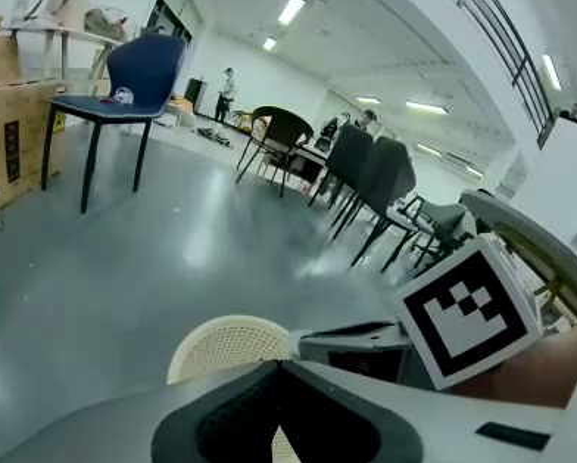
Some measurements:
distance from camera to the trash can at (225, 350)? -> About 41 cm from the camera.
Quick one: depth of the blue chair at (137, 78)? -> It's 91 cm away.
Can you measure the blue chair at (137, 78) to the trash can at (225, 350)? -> That's roughly 132 cm.
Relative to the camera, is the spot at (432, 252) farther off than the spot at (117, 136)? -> yes
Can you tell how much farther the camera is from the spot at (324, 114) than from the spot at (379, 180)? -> It's 420 cm farther away.
